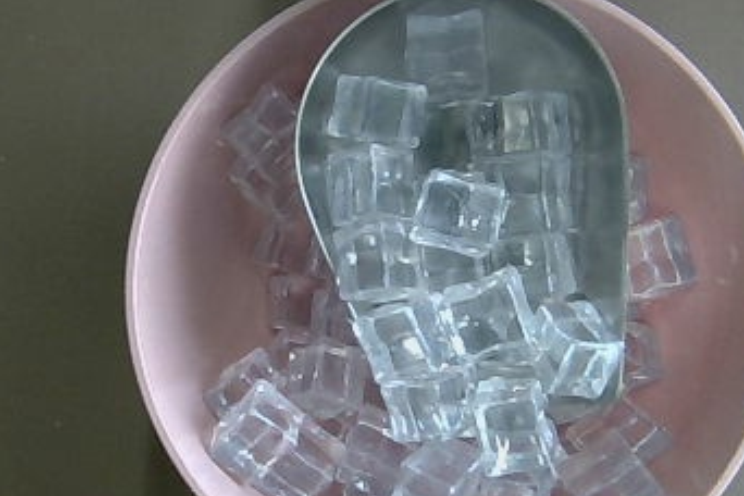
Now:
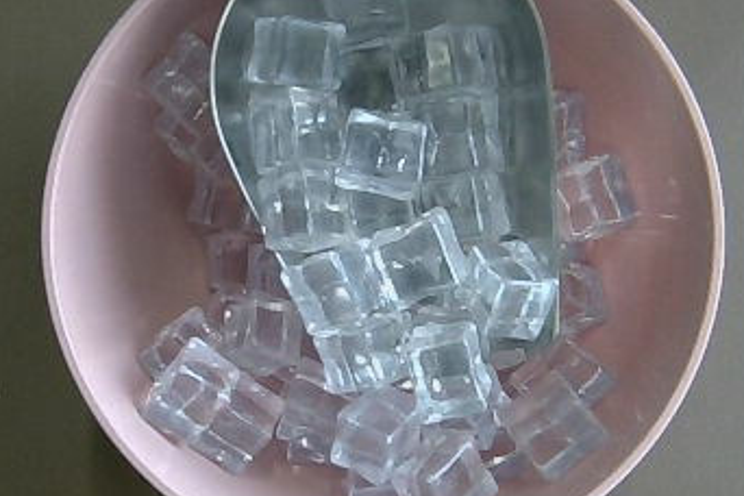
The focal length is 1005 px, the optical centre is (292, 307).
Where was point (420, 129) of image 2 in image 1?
[498, 192]
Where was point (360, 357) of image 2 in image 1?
[426, 408]
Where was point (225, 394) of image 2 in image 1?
[290, 437]
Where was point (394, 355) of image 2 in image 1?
[460, 408]
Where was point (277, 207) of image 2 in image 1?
[351, 259]
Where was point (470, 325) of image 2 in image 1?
[536, 382]
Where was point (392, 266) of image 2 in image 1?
[463, 321]
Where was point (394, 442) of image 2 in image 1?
[457, 493]
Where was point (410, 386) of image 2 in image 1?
[471, 437]
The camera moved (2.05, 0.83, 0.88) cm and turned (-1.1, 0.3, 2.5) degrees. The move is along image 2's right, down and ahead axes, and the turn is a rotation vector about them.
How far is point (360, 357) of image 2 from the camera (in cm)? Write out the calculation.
In image 1: (426, 408)
Lens distortion: small
Corrected for the turn = (426, 408) rotated by (1.1, -0.3, -2.5) degrees = (424, 383)
Parallax in x = 424 - 360 = 64 px
Pixels from centre = 424 - 292 = 132 px
Depth = (focal length * move right - pixels from centre * move ahead) / parallax = (1005 * 2.05 - 132 * 0.88) / 64 = (2060.25 - 116.16) / 64 = 1944.09 / 64 = 30.4 cm
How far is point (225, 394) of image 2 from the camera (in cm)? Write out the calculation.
In image 1: (290, 437)
Lens distortion: small
Corrected for the turn = (290, 437) rotated by (1.1, -0.3, -2.5) degrees = (290, 418)
Parallax in x = 290 - 225 = 65 px
Pixels from centre = 290 - 292 = -2 px
Depth = (focal length * move right - pixels from centre * move ahead) / parallax = (1005 * 2.05 - (-2) * 0.88) / 65 = (2060.25 - (-1.76)) / 65 = 2062.01 / 65 = 31.7 cm
